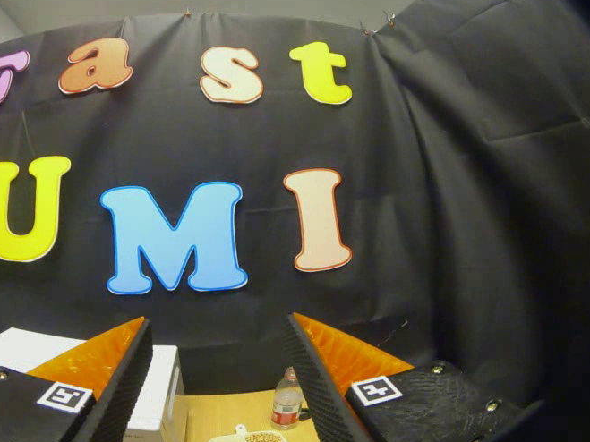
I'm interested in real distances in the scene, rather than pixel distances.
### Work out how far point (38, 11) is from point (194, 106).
about 193 cm

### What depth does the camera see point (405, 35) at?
about 74 cm

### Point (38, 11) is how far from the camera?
about 82 cm

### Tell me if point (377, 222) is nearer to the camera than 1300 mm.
yes

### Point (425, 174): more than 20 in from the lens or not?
yes

